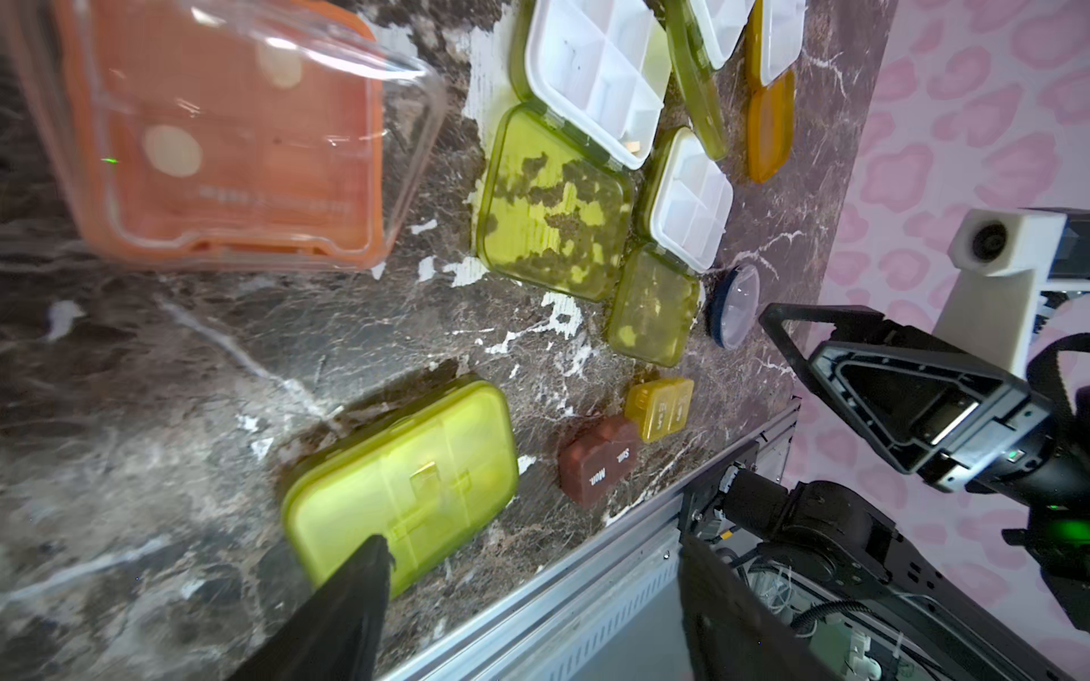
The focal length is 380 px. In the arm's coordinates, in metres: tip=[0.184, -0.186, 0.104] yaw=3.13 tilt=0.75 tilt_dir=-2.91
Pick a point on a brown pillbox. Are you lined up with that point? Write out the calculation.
Brown pillbox: at (599, 457)
Spot straight below the gripper: (397, 426)
Error right in the picture ≈ 0.123 m
Error up in the picture ≈ -0.064 m
Picture right, in the arm's axes = (cos(yaw), sin(yaw)) = (cos(3.13), sin(3.13)) = (-1.000, 0.012)
Picture up, in the arm's axes = (-sin(yaw), cos(yaw)) = (-0.012, -1.000)
Move = error right * picture right + error up * picture up = 0.123 * (-1.000, 0.012) + (-0.064) * (-0.012, -1.000) = (-0.122, 0.065) m
Goal = tip + move = (0.184, -0.186) + (-0.122, 0.065) = (0.062, -0.121) m
Length of the move = sqrt((-0.122)^2 + 0.065^2) = 0.138 m
Lined up (within 0.02 m)? 0.138 >= 0.02, so no
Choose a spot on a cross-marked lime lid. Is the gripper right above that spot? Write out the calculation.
Cross-marked lime lid: at (554, 218)
Spot straight below the gripper: (397, 426)
Error right in the picture ≈ 0.097 m
Error up in the picture ≈ 0.073 m
Picture right, in the arm's axes = (cos(yaw), sin(yaw)) = (cos(3.13), sin(3.13)) = (-1.000, 0.012)
Picture up, in the arm's axes = (-sin(yaw), cos(yaw)) = (-0.012, -1.000)
Move = error right * picture right + error up * picture up = 0.097 * (-1.000, 0.012) + 0.073 * (-0.012, -1.000) = (-0.098, -0.072) m
Goal = tip + move = (0.184, -0.186) + (-0.098, -0.072) = (0.086, -0.258) m
Length of the move = sqrt((-0.098)^2 + (-0.072)^2) = 0.122 m
Lined up (within 0.02 m)? 0.122 >= 0.02, so no
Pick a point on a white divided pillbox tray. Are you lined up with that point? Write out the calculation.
White divided pillbox tray: at (596, 43)
Spot straight below the gripper: (397, 426)
Error right in the picture ≈ 0.103 m
Error up in the picture ≈ 0.143 m
Picture right, in the arm's axes = (cos(yaw), sin(yaw)) = (cos(3.13), sin(3.13)) = (-1.000, 0.012)
Picture up, in the arm's axes = (-sin(yaw), cos(yaw)) = (-0.012, -1.000)
Move = error right * picture right + error up * picture up = 0.103 * (-1.000, 0.012) + 0.143 * (-0.012, -1.000) = (-0.105, -0.142) m
Goal = tip + move = (0.184, -0.186) + (-0.105, -0.142) = (0.079, -0.328) m
Length of the move = sqrt((-0.105)^2 + (-0.142)^2) = 0.177 m
Lined up (within 0.02 m)? 0.177 >= 0.02, so no
